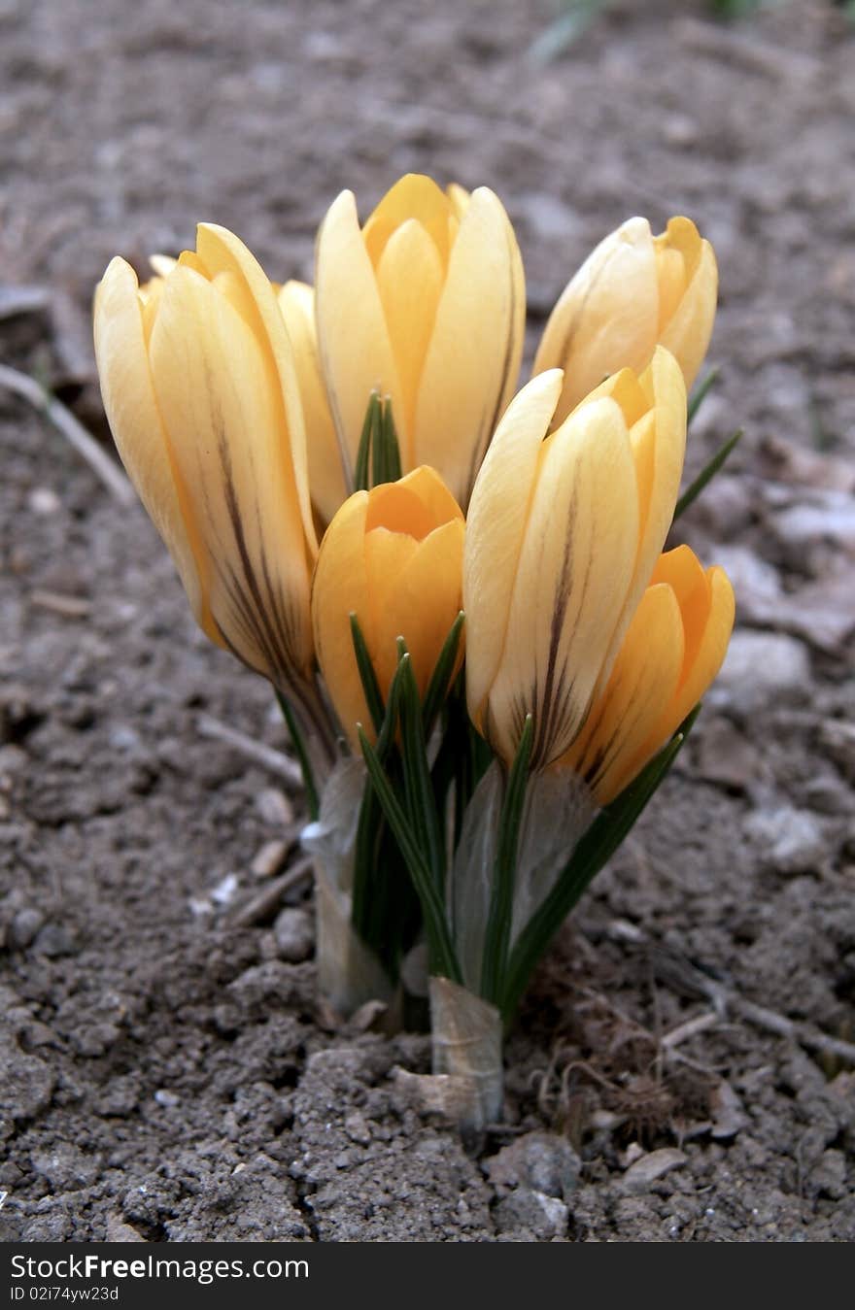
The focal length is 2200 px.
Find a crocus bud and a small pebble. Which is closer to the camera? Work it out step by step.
Crocus bud: at (217, 440), depth ≈ 19.7 cm
Small pebble: at (787, 840), depth ≈ 28.0 cm
Depths: 19.7 < 28.0
Closer: crocus bud
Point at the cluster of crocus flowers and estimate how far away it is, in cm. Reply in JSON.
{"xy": [429, 529], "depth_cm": 20.4}
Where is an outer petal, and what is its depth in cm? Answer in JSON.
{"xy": [236, 472], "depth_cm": 19.9}
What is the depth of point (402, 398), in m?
0.22
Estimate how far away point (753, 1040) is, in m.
0.25
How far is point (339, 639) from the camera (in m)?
0.21
